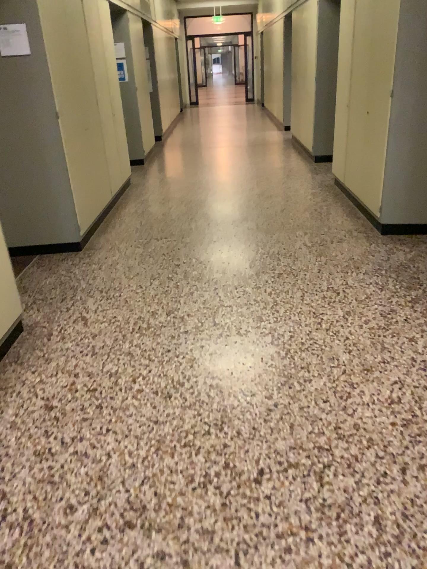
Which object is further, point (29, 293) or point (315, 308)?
point (29, 293)

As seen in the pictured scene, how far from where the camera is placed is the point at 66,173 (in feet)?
12.7

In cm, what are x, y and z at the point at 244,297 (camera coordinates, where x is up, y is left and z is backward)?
(-13, -22, -320)

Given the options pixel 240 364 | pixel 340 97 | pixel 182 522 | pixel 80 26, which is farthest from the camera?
pixel 340 97

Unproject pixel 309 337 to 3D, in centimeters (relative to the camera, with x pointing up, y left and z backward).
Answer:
(-34, -56, -270)

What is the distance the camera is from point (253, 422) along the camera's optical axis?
2096mm

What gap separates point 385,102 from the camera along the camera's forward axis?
146 inches

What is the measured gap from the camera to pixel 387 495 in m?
1.71

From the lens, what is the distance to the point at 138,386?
239 centimetres

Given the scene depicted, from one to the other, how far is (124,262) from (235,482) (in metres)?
2.44

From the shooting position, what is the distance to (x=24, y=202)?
12.8 feet

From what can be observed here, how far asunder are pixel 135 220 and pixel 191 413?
3.04 metres

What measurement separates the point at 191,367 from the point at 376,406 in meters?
0.95

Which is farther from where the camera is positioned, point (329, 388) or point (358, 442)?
point (329, 388)

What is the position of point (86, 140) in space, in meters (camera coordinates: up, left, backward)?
(1.31, 1.19, -4.46)

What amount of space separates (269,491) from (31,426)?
113cm

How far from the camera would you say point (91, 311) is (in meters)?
3.16

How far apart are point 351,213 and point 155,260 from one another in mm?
2060

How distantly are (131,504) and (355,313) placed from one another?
70.0 inches

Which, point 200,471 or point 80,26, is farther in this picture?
point 80,26

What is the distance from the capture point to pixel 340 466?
72.2 inches

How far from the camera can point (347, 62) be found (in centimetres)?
460

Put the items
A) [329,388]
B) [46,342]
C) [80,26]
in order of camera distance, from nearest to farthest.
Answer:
[329,388]
[46,342]
[80,26]
